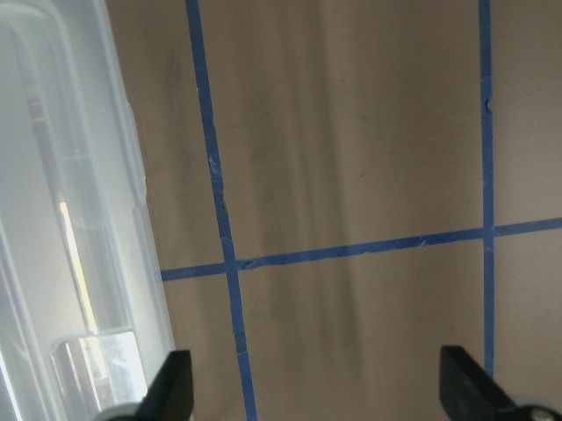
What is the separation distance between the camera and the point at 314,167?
352mm

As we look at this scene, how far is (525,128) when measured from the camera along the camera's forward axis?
359 mm

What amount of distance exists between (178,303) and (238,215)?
0.10 metres

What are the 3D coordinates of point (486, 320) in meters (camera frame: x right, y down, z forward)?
(0.195, 0.110, 0.393)

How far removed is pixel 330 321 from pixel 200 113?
0.724 feet

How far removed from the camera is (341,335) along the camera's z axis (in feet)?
1.26

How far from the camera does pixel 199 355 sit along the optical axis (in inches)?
14.82

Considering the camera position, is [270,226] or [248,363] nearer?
[270,226]

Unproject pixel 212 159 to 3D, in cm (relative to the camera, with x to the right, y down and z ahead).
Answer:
(-6.3, -4.1, 34.3)

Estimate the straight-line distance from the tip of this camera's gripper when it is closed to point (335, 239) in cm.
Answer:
21.1

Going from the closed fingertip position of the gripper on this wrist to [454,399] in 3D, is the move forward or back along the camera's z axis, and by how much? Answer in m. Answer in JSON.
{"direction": "back", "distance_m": 0.027}

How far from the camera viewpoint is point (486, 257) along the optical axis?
1.248 ft

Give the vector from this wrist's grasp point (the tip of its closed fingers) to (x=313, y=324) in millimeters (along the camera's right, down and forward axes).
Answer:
(14, 49, 220)

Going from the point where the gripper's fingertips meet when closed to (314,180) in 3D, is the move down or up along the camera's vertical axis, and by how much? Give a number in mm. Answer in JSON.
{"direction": "up", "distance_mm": 84}

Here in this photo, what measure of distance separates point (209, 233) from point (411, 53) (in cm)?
23.0

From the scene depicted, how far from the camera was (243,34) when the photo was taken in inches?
12.84

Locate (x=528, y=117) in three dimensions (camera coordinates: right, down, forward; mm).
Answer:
(214, -80, 358)

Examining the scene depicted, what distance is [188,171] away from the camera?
0.34 meters

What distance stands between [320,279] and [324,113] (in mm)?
148

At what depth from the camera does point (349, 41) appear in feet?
1.09

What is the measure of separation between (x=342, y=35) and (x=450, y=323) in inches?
11.11

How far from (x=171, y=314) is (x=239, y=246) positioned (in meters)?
0.09

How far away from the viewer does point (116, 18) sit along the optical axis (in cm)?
31.6

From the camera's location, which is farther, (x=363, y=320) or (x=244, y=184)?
(x=363, y=320)

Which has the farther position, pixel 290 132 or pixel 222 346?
pixel 222 346
